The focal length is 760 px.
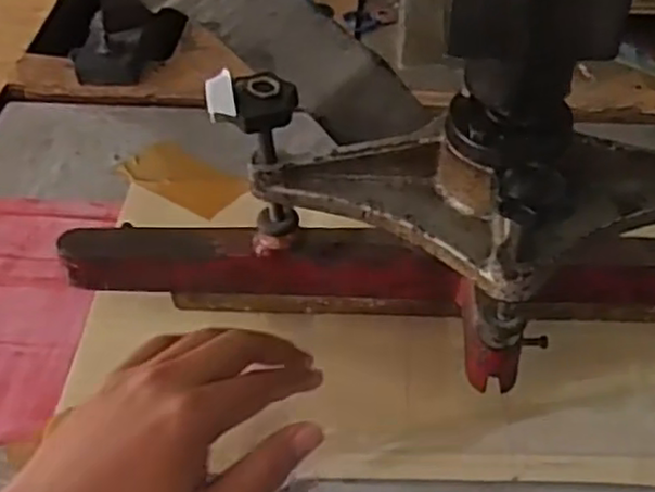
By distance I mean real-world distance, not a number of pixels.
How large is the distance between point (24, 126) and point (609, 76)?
48.5 centimetres

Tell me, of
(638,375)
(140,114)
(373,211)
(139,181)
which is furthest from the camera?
(140,114)

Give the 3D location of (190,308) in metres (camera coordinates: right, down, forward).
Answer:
(-0.085, 0.039, 0.481)

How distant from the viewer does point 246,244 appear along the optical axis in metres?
0.439

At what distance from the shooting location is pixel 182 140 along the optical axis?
1.980 ft

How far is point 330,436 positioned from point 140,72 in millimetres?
390

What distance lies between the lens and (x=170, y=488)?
32.8cm

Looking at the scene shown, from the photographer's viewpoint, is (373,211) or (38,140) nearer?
(373,211)

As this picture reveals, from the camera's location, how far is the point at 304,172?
388 mm

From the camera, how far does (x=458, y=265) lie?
0.357 metres

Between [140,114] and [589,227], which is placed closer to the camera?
[589,227]

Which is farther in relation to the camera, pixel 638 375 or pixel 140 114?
pixel 140 114

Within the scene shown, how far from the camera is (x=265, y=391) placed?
14.91 inches

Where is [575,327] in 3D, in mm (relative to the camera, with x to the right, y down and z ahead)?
(158, 52, 472)

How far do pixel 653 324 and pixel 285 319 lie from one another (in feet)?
0.754

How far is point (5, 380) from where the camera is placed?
1.500 feet

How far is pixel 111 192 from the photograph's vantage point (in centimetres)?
56.4

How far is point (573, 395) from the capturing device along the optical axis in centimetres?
42.6

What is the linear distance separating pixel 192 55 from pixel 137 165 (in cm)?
14.2

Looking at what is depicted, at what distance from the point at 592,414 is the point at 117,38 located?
48.7 cm

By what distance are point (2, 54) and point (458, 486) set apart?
0.551 meters

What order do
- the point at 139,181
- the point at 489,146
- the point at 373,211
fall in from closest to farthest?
the point at 489,146 → the point at 373,211 → the point at 139,181

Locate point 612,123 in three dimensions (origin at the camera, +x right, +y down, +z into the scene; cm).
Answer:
(23.2, -9.9, 60.2)
